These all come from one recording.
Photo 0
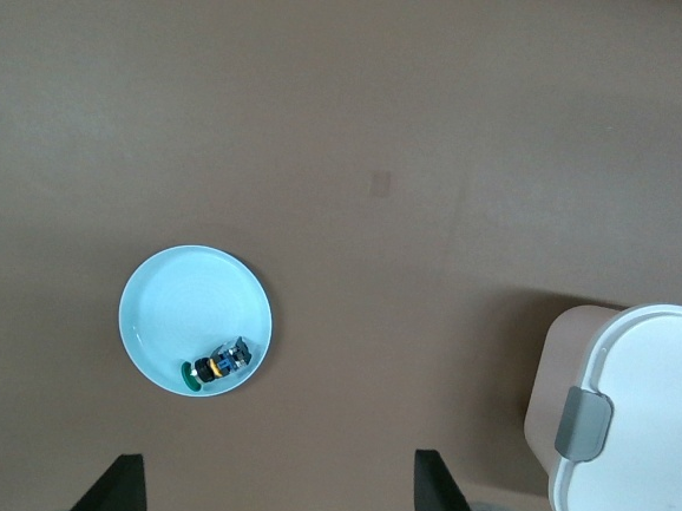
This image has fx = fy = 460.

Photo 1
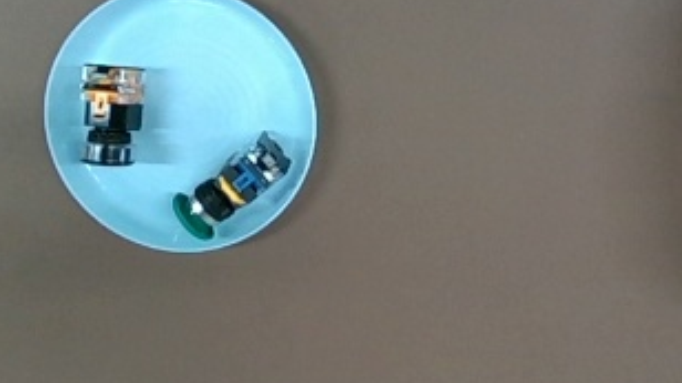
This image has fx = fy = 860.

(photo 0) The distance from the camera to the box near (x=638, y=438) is 401 mm.
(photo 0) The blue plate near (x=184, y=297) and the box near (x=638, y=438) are 489 mm apart.
